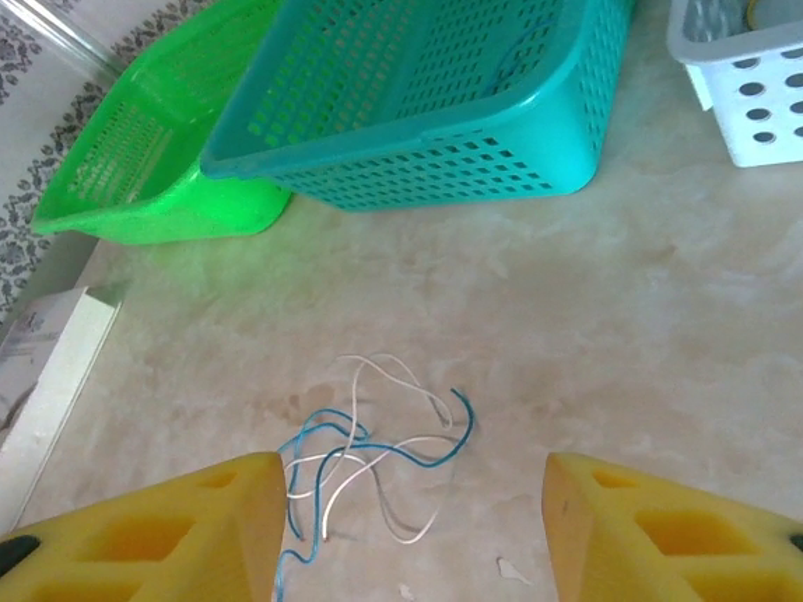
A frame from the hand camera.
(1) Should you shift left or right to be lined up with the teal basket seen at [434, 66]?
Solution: Right.
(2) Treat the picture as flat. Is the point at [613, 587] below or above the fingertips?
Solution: Below.
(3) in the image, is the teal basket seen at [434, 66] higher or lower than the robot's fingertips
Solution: Higher.
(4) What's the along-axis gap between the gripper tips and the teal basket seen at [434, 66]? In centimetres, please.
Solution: 39.5 cm.
